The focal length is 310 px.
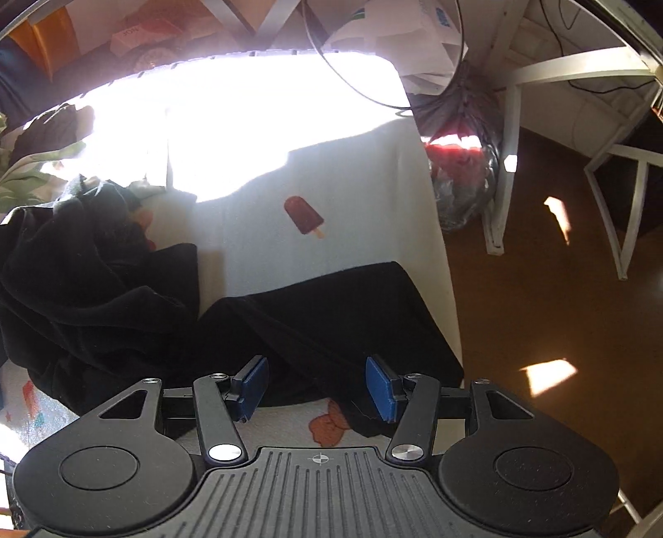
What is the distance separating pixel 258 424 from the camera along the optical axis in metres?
0.18

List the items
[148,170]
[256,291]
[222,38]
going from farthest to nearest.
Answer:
[222,38], [148,170], [256,291]

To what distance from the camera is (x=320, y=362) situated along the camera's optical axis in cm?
16.5

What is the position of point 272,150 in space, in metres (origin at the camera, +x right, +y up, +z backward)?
(-0.039, 0.121, -0.253)

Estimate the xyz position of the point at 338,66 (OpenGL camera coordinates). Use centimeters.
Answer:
(2.8, 27.4, -31.1)

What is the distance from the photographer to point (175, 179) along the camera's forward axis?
0.791ft

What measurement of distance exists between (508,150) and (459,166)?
0.21 m

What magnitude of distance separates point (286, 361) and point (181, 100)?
0.31 metres

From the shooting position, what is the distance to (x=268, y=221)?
0.23 meters

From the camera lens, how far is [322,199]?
0.24m

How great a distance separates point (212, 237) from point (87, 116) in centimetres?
30.2

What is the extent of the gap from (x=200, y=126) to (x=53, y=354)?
0.24 meters

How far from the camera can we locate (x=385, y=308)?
188 mm

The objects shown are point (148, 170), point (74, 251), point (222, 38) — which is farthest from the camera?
point (222, 38)

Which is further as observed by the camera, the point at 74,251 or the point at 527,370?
the point at 527,370

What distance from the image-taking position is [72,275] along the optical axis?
0.15m

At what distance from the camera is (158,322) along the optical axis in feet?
0.53

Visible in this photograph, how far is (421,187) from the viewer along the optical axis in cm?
24.5

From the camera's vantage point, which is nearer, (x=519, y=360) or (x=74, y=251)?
(x=74, y=251)

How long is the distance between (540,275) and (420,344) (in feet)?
2.81

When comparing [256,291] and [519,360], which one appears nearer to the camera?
[256,291]

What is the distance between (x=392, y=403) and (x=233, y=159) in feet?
0.78

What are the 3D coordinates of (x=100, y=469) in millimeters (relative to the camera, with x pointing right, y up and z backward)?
(-42, -35, -41)
